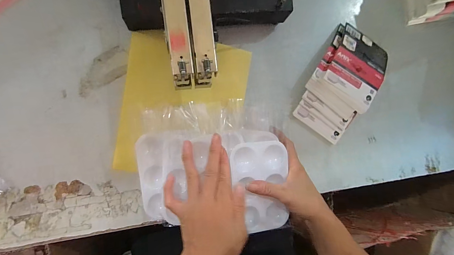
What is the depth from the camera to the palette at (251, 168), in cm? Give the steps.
Edge pixels: (257, 141), (265, 230)
Physical span parallel to the image plane ≈ 12.4 cm
Span in pixels = √((265 - 257)² + (230 - 141)²) = 89 px
Focal length ≈ 220 px
Distance = focal length × physical span / span in pixels = 220 × 12.4 / 89 = 30.7 cm
